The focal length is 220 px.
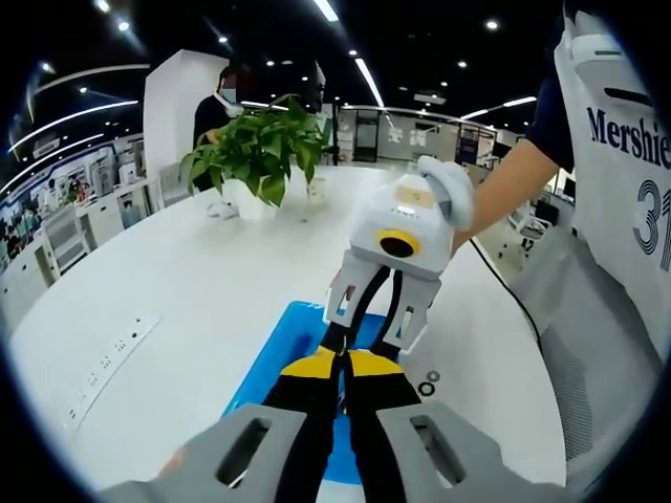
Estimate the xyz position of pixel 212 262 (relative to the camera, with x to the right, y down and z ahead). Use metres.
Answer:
(-0.260, 0.020, 0.400)

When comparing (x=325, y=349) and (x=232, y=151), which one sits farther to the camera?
(x=232, y=151)

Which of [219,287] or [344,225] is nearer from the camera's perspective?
[219,287]

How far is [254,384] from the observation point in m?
0.16

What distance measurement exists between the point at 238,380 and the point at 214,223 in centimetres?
51.7

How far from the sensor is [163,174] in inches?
62.37

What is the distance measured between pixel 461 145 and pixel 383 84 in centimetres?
272.6

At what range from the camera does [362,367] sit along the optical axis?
0.09m

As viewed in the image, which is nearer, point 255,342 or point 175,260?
point 255,342

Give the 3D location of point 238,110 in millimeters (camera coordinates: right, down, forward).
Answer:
(-639, -904, 1087)

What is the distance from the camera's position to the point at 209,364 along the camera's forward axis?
8.08 inches

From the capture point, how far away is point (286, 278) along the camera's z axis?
36.8 centimetres

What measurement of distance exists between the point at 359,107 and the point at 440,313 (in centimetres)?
659.1

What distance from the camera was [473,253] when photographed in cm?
46.3

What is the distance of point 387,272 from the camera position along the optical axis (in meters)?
0.20

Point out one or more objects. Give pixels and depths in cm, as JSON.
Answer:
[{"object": "potted plant", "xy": [261, 156], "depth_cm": 45.0}]

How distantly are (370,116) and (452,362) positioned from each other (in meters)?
6.55

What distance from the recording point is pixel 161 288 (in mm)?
311
